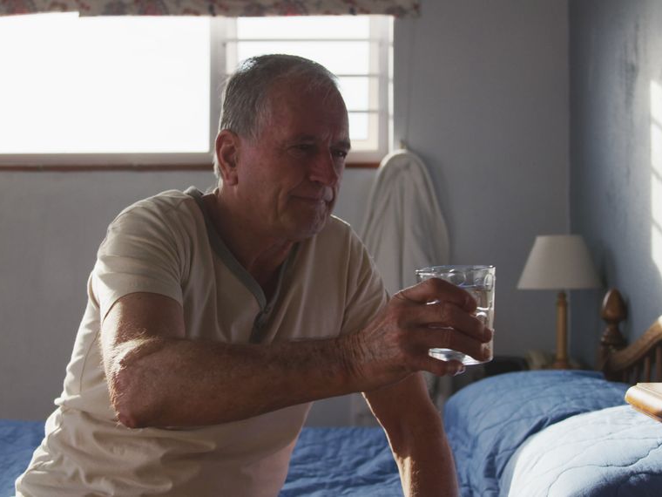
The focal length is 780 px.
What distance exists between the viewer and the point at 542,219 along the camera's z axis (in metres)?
3.71

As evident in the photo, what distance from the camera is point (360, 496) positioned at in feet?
6.70

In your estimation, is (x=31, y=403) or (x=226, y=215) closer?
(x=226, y=215)

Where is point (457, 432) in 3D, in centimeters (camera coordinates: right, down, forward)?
(40, 59, 250)

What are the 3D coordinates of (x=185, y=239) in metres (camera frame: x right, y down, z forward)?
(-0.23, -0.01, 1.22)

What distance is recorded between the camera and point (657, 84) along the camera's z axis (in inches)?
99.9

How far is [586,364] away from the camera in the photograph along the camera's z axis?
3.37m

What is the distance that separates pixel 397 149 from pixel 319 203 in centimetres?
247

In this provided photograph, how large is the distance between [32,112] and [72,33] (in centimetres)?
44

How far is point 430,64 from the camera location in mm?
3690

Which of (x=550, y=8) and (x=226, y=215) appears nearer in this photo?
(x=226, y=215)

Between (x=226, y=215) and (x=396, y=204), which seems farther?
(x=396, y=204)

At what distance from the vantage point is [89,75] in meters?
3.81

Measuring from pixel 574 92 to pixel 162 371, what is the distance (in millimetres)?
3146

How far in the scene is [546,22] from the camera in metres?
3.70

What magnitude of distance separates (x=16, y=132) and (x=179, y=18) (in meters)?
0.98

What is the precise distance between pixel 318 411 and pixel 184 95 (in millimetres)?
1654

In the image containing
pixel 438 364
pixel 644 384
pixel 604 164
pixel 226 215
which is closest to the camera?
pixel 438 364

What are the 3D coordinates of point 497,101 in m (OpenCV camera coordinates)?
(0.78, -0.69, 3.70)

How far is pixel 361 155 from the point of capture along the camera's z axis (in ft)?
12.2

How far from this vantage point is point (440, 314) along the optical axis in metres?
0.77

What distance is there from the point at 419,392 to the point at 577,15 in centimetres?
275

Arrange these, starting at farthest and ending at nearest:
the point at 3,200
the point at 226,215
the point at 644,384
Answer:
1. the point at 3,200
2. the point at 226,215
3. the point at 644,384
